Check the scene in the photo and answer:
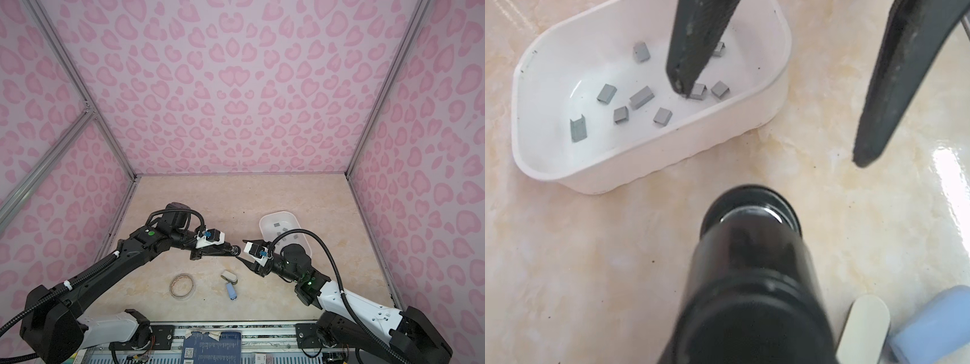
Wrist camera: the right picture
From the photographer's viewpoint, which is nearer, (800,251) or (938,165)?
(800,251)

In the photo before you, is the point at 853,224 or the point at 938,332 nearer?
the point at 938,332

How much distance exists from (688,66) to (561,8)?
0.464 metres

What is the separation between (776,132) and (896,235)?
12.5 cm

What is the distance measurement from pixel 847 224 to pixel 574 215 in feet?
0.783

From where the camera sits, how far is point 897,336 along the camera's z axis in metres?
0.239

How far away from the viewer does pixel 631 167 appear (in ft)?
1.057

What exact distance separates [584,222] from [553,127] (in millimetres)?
95

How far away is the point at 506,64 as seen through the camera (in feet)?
1.528

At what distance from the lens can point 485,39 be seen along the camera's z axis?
495 mm

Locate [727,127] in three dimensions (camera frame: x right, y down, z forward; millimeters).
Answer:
(1, -44, 316)

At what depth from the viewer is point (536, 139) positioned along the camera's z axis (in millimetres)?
345

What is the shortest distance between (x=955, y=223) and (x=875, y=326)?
0.337ft

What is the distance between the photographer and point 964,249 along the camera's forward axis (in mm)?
267

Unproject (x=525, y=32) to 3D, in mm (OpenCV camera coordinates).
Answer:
(-255, -179, 480)

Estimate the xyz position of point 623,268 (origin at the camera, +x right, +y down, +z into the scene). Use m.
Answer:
(-0.083, 0.064, 0.327)

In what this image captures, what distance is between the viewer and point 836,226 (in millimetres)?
296

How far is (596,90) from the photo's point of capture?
15.98 inches

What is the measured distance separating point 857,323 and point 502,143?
0.384 m

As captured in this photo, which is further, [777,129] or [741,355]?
[777,129]

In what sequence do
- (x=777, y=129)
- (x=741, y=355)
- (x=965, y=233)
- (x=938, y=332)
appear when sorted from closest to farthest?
(x=741, y=355) → (x=938, y=332) → (x=965, y=233) → (x=777, y=129)

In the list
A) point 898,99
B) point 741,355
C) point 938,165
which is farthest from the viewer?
point 938,165

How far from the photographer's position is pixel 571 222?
1.172 ft
